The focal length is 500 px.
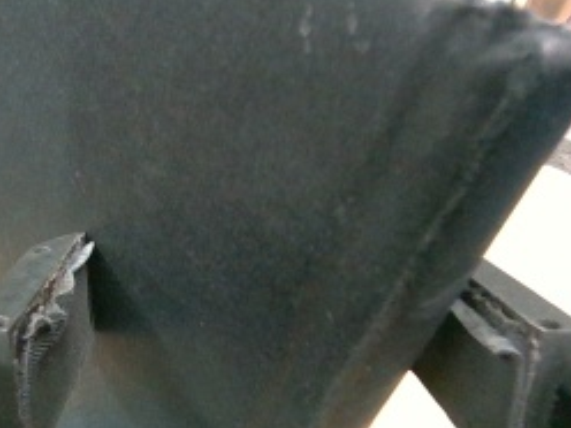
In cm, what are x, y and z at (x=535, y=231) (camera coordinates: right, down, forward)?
(16.3, 1.2, 36.2)

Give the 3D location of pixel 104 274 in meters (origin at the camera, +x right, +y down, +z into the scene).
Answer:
(-0.034, 0.011, 0.089)

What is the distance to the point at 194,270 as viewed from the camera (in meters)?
0.075

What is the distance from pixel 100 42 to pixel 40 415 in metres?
0.059

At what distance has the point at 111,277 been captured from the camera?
0.288ft

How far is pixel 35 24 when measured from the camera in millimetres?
91

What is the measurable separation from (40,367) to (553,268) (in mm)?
342

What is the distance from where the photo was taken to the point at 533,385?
0.067 metres

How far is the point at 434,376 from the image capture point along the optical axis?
0.083m

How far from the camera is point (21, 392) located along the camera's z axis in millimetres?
60

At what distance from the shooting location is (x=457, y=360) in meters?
0.077

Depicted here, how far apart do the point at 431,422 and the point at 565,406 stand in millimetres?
220

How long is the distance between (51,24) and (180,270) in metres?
0.052

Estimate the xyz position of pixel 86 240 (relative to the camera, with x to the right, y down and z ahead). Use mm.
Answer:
(-38, 5, 90)

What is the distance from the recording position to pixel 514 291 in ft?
0.255

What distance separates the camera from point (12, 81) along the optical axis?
0.101 metres

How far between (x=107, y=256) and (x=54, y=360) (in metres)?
0.023
